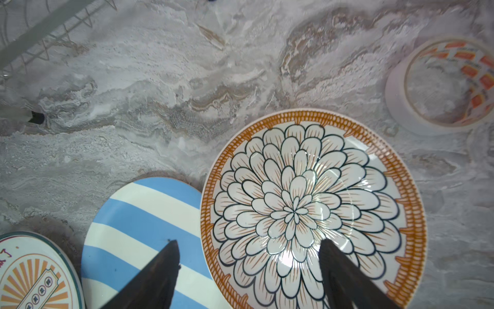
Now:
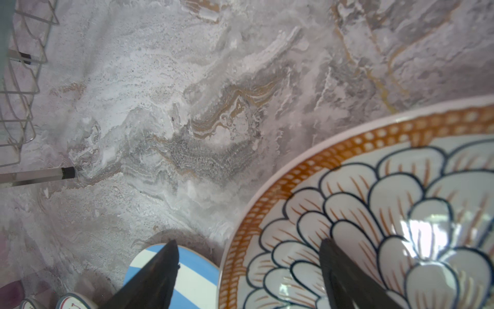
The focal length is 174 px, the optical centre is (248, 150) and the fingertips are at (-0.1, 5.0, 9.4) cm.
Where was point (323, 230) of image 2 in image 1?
[260, 163]
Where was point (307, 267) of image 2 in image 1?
[250, 183]
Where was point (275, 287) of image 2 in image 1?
[232, 193]
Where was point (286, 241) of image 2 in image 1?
[243, 167]
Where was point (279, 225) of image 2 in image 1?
[241, 156]
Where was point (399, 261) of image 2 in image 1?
[289, 177]
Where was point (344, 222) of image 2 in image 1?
[270, 160]
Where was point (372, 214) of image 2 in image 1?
[281, 156]
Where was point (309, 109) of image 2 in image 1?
[262, 108]
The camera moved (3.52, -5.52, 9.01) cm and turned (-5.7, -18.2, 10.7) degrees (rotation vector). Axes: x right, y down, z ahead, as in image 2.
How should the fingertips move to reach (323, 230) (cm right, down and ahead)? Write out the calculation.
In image 1: (260, 163)
Lens distortion: small
With the camera's turn undone = (260, 163) rotated by (5.7, 18.2, -10.7) degrees = (319, 138)
Parallax in y = 138 - 230 = -92 px
Pixels from centre = 138 - 150 = -12 px
Depth = (focal length · move down - pixels from centre · move ahead) / parallax = (174 · (-5.52) - (-12) · 9.01) / (-92) = (-960.48 - (-108.12)) / (-92) = -852.36 / (-92) = 9.3 cm
Right of the camera ≈ 4.0 cm
Down from the camera ≈ 4.0 cm
From the fingertips = (right, down, depth) - fingertips = (4.0, 4.0, 9.3) - (-0.1, 5.0, 9.4) = (4.1, -1.0, -0.1) cm
Is that point where the fingertips would close? maybe
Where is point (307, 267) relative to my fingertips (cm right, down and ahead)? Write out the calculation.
In image 1: (250, 183)
Lens distortion: small
With the camera's turn undone = (250, 183) rotated by (5.7, 18.2, -10.7) degrees = (312, 160)
Parallax in y = 160 - 267 = -107 px
Pixels from centre = 160 - 150 = 10 px
Depth = (focal length · move down - pixels from centre · move ahead) / parallax = (174 · (-5.52) - 10 · 9.01) / (-107) = (-960.48 - 90.1) / (-107) = -1050.58 / (-107) = 9.8 cm
Right of the camera ≈ 3.3 cm
Down from the camera ≈ 6.2 cm
From the fingertips = (right, down, depth) - fingertips = (3.3, 6.2, 9.8) - (-0.1, 5.0, 9.4) = (3.4, 1.2, 0.4) cm
Is that point where the fingertips would close? maybe
